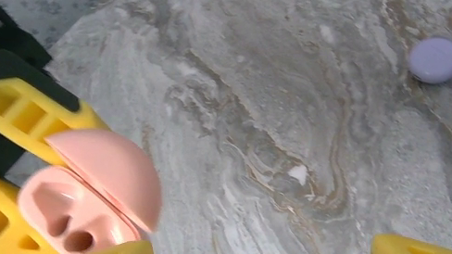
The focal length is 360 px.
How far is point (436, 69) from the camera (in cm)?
35.2
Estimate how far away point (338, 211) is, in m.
0.341
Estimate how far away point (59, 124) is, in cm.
13.4
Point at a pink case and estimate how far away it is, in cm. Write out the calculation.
Location: (88, 207)
Edge pixels: (19, 208), (155, 170)
Size in the image = √((155 − 19)² + (208 − 170)²) = 141 px
Physical size ≈ 4.8 cm
Distance from the camera = focal length × physical size ÷ size in the image = 360 × 4.8 ÷ 141 = 12.3 cm
